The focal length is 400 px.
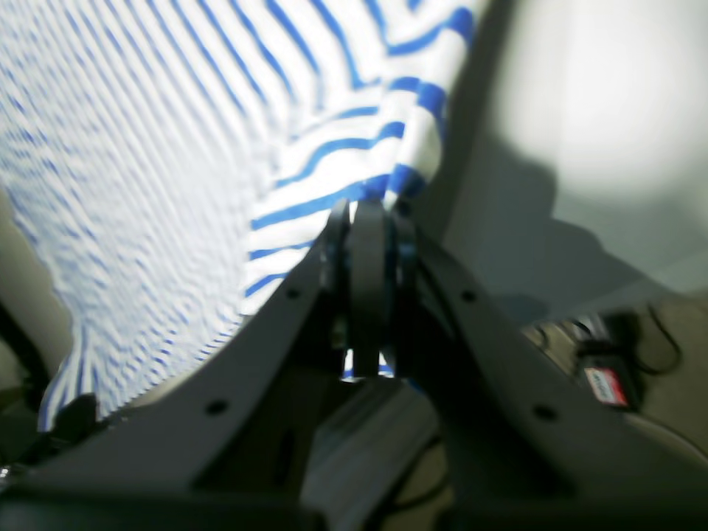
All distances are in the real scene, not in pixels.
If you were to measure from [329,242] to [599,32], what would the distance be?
0.312 feet

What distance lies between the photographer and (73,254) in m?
0.48

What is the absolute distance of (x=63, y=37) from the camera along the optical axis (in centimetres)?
31.1

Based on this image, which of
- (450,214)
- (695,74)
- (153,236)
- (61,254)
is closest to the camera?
(695,74)

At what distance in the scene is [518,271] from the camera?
14.5 cm

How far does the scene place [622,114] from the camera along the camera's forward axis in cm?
11.0

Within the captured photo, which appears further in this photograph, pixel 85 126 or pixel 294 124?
pixel 85 126

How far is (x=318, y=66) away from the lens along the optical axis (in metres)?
0.17

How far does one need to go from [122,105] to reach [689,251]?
0.33 m

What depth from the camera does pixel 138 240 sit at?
0.35m

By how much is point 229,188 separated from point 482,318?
7.96 inches

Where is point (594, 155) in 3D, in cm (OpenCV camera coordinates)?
(7.3, -3.3, 11.8)

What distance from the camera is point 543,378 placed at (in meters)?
0.06

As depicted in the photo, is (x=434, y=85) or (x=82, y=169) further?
(x=82, y=169)

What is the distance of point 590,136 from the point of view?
117mm

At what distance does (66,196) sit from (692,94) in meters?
0.51

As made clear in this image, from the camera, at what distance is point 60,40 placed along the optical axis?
31.5 centimetres

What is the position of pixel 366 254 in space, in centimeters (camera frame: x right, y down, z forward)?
(0.3, -0.3, 9.0)

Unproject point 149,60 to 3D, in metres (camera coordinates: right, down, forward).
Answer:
(-0.122, -0.123, 0.249)

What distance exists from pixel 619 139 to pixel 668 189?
0.02m

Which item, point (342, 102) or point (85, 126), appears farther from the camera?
point (85, 126)

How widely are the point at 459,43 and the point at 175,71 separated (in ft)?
0.59

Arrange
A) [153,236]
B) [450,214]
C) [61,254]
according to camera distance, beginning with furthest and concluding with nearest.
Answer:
[61,254] > [153,236] > [450,214]
